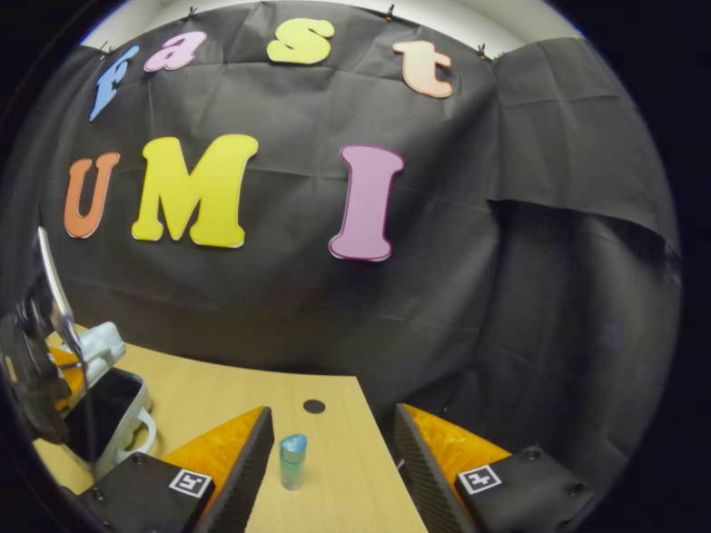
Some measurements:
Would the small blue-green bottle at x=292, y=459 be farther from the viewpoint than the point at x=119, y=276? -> no
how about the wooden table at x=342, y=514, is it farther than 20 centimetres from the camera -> yes
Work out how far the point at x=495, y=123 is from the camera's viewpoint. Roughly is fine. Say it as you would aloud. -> eighty-eight centimetres
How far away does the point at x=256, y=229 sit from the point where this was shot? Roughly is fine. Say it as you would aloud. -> seventy-five centimetres
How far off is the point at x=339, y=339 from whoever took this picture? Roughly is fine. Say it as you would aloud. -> eighty-four centimetres
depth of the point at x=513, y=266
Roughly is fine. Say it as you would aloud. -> eighty-six centimetres
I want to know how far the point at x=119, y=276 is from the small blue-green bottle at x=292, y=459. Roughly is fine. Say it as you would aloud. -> seventy-six centimetres
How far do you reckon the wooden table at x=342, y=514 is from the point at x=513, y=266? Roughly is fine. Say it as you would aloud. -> eighty-eight centimetres
